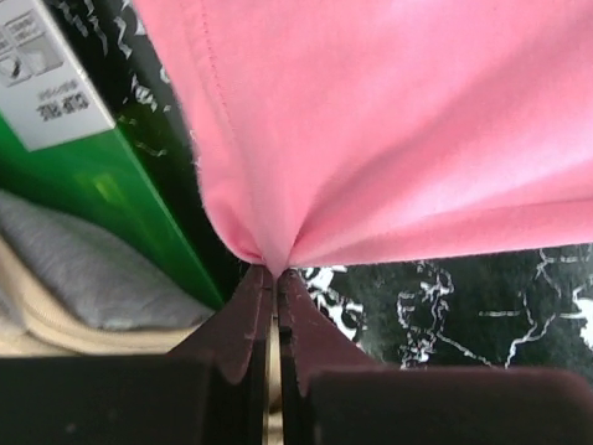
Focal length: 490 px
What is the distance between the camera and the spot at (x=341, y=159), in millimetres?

Maybe 154 millimetres.

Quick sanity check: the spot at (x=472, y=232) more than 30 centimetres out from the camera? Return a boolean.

False

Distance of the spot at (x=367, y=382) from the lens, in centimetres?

I'd say 3.3 centimetres.

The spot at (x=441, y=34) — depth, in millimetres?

It's roughly 141 millimetres from the lens.

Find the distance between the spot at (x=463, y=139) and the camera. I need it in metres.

I'd estimate 0.146 metres.

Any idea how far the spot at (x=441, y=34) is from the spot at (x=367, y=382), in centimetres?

I get 13.2 centimetres.

